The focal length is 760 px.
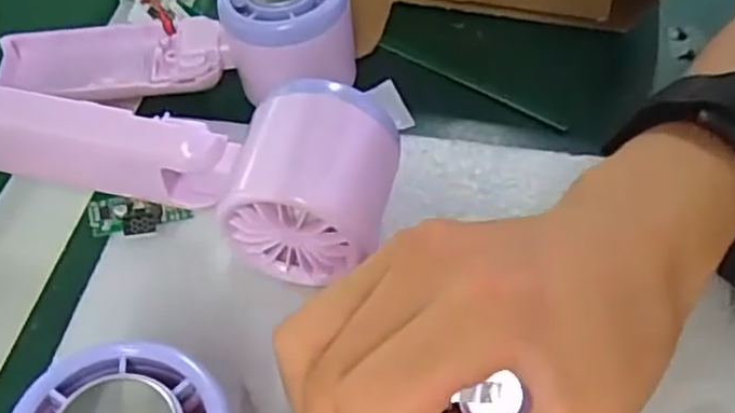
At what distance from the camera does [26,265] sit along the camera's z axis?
303mm

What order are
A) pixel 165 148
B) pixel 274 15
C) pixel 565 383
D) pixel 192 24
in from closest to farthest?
pixel 565 383 < pixel 165 148 < pixel 274 15 < pixel 192 24

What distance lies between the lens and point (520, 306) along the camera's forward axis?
0.565 feet

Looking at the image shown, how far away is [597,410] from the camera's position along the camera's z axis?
19.0 cm

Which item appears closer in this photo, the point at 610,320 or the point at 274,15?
the point at 610,320

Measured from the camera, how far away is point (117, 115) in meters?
0.264

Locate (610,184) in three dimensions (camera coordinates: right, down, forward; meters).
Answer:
(0.077, -0.007, 0.241)

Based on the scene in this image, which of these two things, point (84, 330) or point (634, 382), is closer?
point (634, 382)

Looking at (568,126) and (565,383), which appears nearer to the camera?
(565,383)

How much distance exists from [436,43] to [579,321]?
23.1 centimetres

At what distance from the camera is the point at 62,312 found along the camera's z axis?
0.933ft

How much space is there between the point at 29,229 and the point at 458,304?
0.218m

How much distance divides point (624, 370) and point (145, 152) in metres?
0.171

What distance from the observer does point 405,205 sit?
0.981ft

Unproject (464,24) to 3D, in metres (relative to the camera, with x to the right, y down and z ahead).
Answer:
(0.050, -0.095, 0.395)

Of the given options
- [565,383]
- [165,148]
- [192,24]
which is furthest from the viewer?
[192,24]

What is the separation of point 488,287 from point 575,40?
249mm

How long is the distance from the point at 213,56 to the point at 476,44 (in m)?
0.134

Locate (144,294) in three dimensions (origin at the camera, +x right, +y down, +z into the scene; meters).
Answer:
(-0.083, 0.033, 0.280)

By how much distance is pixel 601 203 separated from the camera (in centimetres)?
23.2

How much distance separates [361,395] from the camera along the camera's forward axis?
0.167 metres

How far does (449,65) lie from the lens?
374 millimetres
